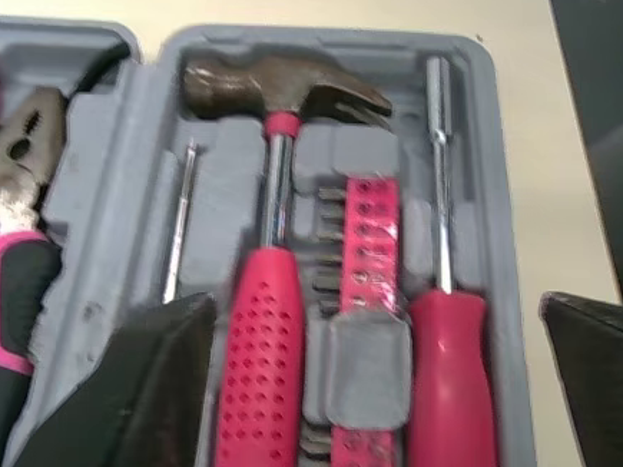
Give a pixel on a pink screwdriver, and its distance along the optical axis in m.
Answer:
453,383, 0.148 m
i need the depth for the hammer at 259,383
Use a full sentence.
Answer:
In this image, the depth of the hammer at 259,383 is roughly 0.152 m.
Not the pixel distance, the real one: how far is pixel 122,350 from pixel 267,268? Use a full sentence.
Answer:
distance from pixel 122,350 to pixel 267,268 is roughly 0.092 m
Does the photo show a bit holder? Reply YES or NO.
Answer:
YES
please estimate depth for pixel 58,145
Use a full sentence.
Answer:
The range from the camera to pixel 58,145 is 0.195 m.
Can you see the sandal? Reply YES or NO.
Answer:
NO
